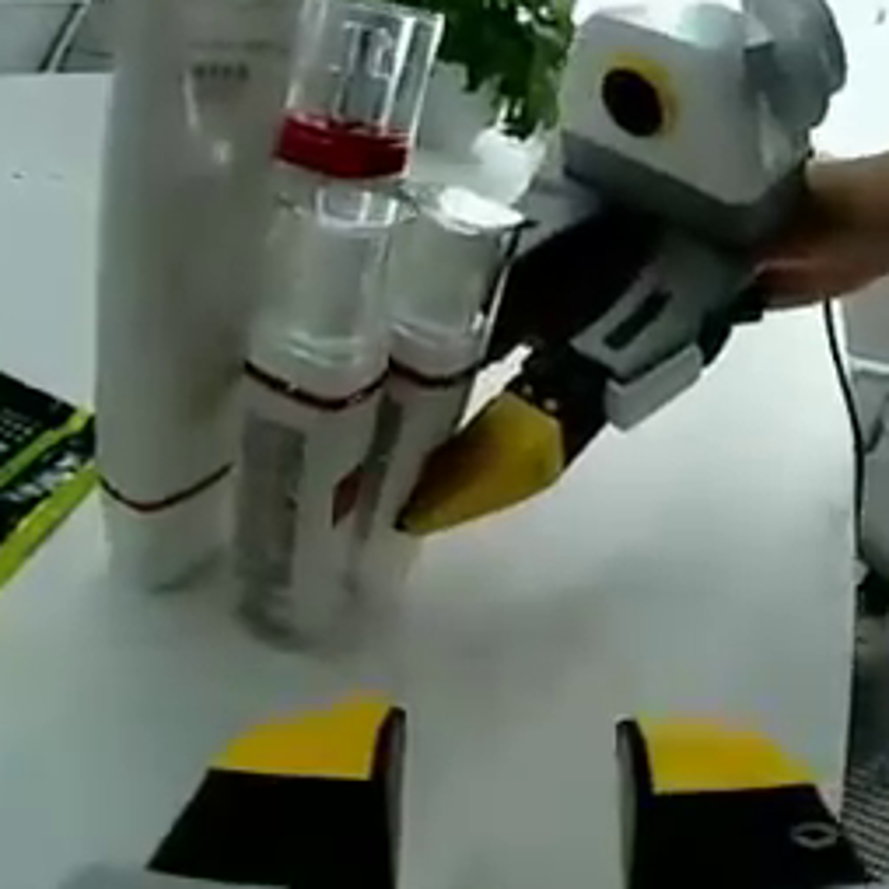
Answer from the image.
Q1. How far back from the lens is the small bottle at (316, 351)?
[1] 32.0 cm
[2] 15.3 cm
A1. [2]

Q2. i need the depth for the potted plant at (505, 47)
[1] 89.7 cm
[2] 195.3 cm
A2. [1]

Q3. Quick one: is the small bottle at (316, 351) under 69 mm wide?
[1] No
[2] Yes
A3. [2]

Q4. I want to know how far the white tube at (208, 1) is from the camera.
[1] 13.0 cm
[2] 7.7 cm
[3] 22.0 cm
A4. [1]

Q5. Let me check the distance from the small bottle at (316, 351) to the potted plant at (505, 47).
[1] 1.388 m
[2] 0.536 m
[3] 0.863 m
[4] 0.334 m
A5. [3]

